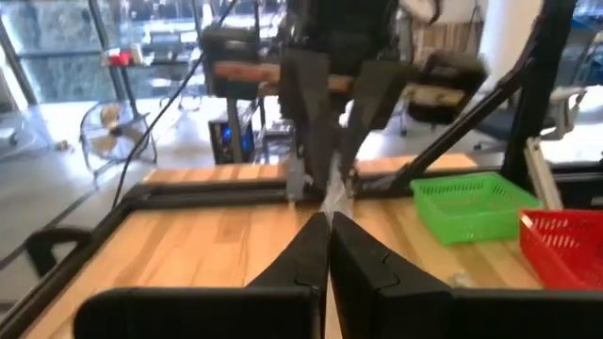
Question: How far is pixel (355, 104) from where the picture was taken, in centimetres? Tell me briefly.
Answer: From the lens, pixel (355, 104) is about 18.5 cm away.

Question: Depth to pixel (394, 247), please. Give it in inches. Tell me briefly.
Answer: The depth of pixel (394, 247) is 17.8 in.

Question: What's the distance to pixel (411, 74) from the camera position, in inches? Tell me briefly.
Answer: The estimated depth of pixel (411, 74) from the camera is 7.8 in.

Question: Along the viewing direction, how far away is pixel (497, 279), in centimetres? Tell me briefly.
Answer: Measured from the camera, pixel (497, 279) is 38.7 cm away.

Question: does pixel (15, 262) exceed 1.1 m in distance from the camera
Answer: yes

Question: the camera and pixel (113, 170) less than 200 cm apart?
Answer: no

